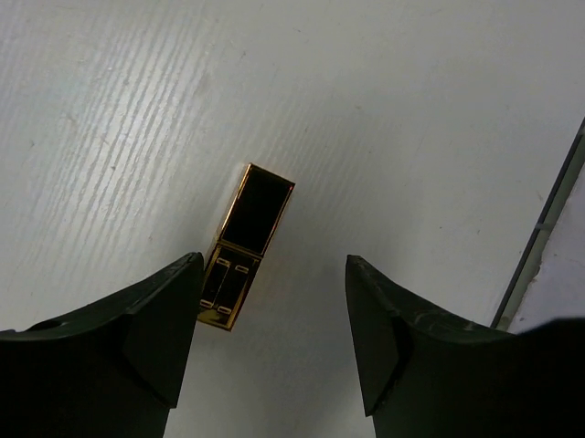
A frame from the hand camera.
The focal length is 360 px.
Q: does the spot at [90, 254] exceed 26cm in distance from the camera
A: no
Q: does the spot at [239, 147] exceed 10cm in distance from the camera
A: yes
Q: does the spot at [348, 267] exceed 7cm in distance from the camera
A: yes
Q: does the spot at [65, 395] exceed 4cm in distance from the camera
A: yes
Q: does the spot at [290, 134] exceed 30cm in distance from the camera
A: no
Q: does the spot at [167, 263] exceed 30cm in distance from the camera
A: no
